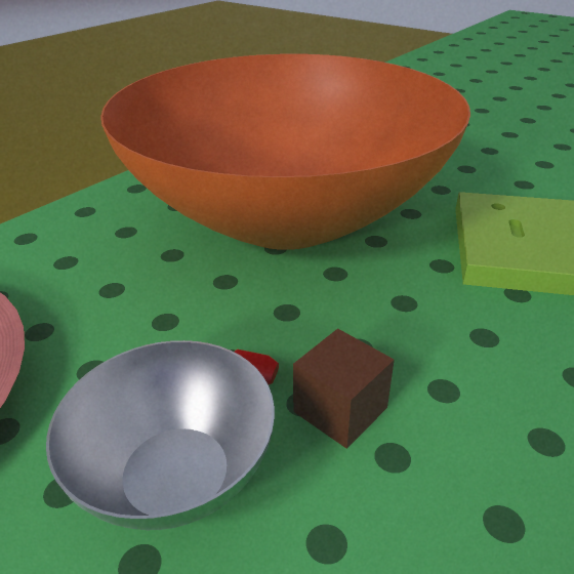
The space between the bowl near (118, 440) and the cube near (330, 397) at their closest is 2 centimeters.
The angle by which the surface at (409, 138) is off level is 50°.
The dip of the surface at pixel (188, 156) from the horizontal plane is 44°.
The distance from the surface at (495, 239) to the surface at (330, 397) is 18 centimeters.
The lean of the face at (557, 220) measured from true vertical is 90°.
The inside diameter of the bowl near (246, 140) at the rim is 22 centimeters.
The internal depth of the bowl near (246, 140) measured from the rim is 8 centimeters.
